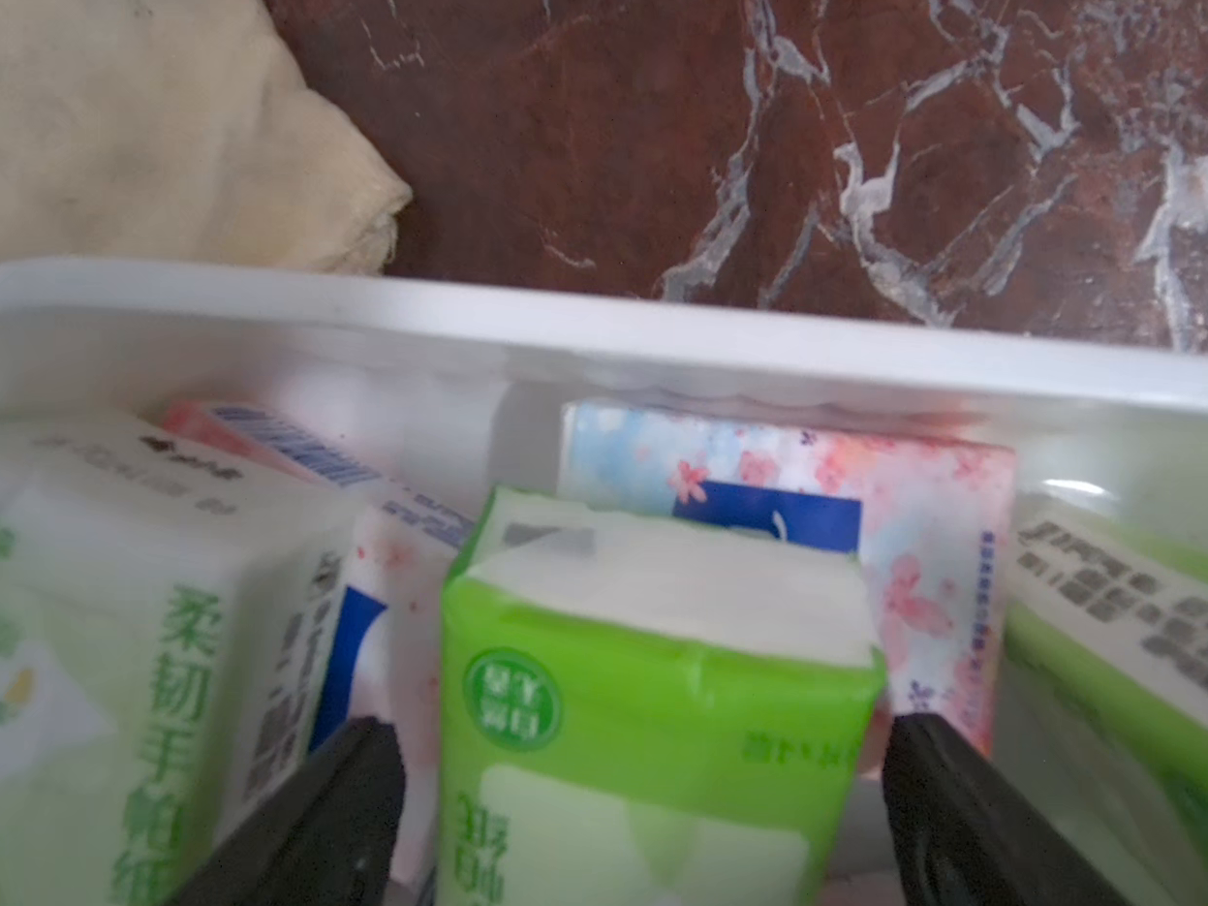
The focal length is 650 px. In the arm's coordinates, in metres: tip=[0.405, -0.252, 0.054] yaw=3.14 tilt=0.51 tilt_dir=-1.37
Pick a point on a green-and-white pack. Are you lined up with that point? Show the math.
Green-and-white pack: at (649, 811)
Where the gripper would land: (641, 747)
Error right in the image ~ 0.003 m
Error up in the image ~ 0.003 m
Image right, in the arm's axes = (cos(yaw), sin(yaw)) = (cos(3.14), sin(3.14)) = (-1.000, 0.002)
Image up, in the arm's axes = (-sin(yaw), cos(yaw)) = (-0.002, -1.000)
Move = error right * image right + error up * image up = 0.003 * (-1.000, 0.002) + 0.003 * (-0.002, -1.000) = (-0.003, -0.003) m
Goal = tip + move = (0.405, -0.252) + (-0.003, -0.003) = (0.402, -0.255) m
Length of the move = sqrt((-0.003)**2 + (-0.003)**2) = 0.004 m
Lined up (within 0.02 m)? 0.004 < 0.02, so yes
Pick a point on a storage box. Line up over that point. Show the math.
Storage box: at (620, 315)
Where the gripper would land: (641, 747)
Error right in the image ~ 0.001 m
Error up in the image ~ 0.056 m
Image right, in the arm's axes = (cos(yaw), sin(yaw)) = (cos(3.14), sin(3.14)) = (-1.000, 0.002)
Image up, in the arm's axes = (-sin(yaw), cos(yaw)) = (-0.002, -1.000)
Move = error right * image right + error up * image up = 0.001 * (-1.000, 0.002) + 0.056 * (-0.002, -1.000) = (-0.001, -0.056) m
Goal = tip + move = (0.405, -0.252) + (-0.001, -0.056) = (0.404, -0.308) m
Length of the move = sqrt((-0.001)**2 + (-0.056)**2) = 0.056 m
Lined up already (within 0.02 m)? 0.056 >= 0.02, so no
